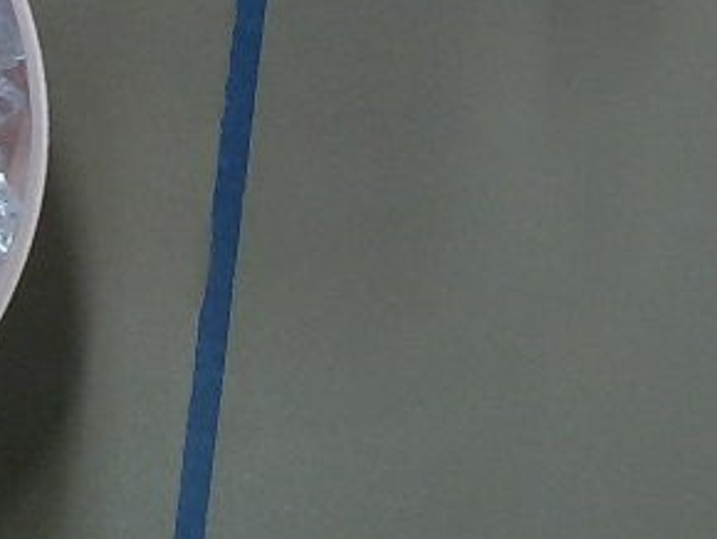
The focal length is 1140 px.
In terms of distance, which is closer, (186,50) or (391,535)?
(186,50)

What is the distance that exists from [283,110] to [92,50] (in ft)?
0.213

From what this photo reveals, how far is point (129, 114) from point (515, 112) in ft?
0.415

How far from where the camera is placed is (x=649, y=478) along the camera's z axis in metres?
0.396

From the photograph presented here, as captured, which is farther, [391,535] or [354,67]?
[391,535]

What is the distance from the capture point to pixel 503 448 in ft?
1.286

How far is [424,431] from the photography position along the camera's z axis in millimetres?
390

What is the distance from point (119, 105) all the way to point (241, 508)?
5.50 inches

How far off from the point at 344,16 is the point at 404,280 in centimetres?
8.9

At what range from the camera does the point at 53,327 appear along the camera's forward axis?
1.236 ft

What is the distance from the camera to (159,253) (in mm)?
375

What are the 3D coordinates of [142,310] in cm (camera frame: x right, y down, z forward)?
(-7.1, 1.3, 37.8)

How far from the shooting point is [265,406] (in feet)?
1.264

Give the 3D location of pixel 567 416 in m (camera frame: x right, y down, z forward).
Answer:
(0.069, 0.048, 0.392)

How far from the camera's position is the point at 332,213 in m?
0.377

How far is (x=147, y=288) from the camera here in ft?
1.236

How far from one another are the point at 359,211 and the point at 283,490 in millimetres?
97

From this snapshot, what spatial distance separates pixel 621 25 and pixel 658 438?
0.138m

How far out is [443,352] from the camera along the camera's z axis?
38.6 cm

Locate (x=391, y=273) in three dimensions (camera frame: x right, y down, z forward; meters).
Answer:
(0.011, 0.001, 0.381)
